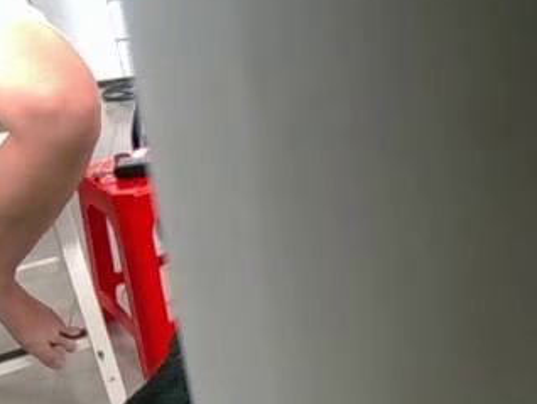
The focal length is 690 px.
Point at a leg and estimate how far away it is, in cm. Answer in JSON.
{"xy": [29, 78], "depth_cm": 86.7}
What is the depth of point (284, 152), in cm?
5.1
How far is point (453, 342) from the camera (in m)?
0.054
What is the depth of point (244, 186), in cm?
5.4
